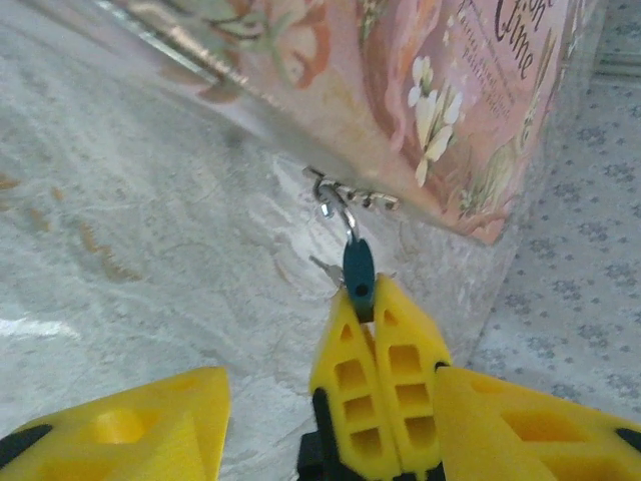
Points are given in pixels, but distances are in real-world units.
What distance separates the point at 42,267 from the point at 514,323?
2.579 ft

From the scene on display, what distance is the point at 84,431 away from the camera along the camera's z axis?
0.210ft

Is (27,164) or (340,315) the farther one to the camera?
(340,315)

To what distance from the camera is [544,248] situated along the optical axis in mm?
749

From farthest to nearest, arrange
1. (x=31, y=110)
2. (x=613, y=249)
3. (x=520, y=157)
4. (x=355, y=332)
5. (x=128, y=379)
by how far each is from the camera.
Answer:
1. (x=613, y=249)
2. (x=520, y=157)
3. (x=128, y=379)
4. (x=355, y=332)
5. (x=31, y=110)

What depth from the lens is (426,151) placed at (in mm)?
124

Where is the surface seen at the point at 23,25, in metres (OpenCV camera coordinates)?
(-0.080, -0.057, 0.103)

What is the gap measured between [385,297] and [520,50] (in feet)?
0.350

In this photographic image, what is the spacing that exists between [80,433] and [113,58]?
0.109 meters

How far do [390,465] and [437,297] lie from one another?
33.8cm

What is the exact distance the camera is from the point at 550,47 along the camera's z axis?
17.1 cm

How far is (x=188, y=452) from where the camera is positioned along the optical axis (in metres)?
0.070

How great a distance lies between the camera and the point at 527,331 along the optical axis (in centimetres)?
73.5

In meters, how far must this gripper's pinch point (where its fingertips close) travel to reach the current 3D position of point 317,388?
0.051

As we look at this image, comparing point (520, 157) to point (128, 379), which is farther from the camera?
point (520, 157)

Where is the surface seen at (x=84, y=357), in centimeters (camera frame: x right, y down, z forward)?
(-9.2, 4.4, 14.9)

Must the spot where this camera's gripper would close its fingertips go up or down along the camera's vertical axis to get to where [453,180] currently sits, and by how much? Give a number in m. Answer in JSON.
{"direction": "up", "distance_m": 0.057}

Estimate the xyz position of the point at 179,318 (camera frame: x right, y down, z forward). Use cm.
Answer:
(-6.6, 3.5, 17.8)

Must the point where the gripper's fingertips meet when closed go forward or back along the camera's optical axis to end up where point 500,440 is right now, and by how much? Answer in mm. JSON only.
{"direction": "back", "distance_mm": 33}

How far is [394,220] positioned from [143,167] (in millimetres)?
202

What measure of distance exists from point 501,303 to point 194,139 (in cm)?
75.1

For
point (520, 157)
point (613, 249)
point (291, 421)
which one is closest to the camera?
point (520, 157)

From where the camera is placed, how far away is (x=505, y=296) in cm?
76.9

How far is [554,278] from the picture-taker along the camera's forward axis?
2.395ft

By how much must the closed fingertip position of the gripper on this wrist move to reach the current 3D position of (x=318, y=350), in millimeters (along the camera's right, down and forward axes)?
(-4, 6, 55)

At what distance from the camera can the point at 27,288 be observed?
12.6 cm

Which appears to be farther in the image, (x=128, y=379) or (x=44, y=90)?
(x=128, y=379)
